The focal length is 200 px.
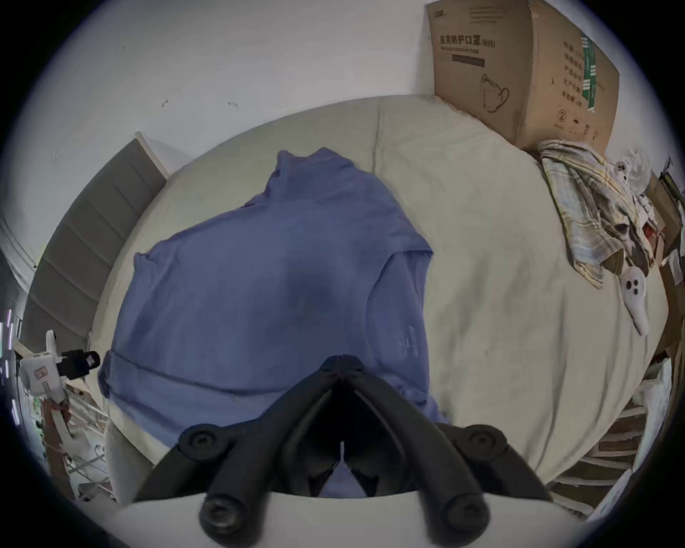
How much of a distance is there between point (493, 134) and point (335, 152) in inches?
17.08

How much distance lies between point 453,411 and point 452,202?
0.257 m

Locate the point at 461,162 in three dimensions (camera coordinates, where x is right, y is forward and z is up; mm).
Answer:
(221, 296, 206)

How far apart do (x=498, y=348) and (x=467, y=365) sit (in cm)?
3.8

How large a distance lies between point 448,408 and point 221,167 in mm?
766

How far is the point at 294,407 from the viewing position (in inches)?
2.45

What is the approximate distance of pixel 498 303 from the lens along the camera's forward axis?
0.170m

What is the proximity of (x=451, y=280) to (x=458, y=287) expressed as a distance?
0.010 metres

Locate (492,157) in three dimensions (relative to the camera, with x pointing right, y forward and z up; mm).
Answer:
(311, 298, 243)

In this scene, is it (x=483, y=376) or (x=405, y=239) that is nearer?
(x=483, y=376)

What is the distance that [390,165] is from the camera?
31.6 centimetres

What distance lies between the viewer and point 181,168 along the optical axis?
789mm

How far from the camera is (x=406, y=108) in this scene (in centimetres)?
50.3

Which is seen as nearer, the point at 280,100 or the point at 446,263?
the point at 446,263

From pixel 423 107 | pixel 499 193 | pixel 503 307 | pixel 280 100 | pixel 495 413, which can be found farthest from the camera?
pixel 280 100

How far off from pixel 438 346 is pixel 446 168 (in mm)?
296

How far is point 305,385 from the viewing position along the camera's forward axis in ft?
0.252

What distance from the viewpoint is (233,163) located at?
1.654 ft

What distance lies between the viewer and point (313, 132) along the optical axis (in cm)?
48.5

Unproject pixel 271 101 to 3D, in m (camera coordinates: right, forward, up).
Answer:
(-0.316, 0.655, 0.773)

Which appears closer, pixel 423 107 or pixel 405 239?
pixel 405 239

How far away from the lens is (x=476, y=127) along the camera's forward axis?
38.0cm

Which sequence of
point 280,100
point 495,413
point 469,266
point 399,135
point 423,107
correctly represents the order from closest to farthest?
point 495,413, point 469,266, point 399,135, point 423,107, point 280,100
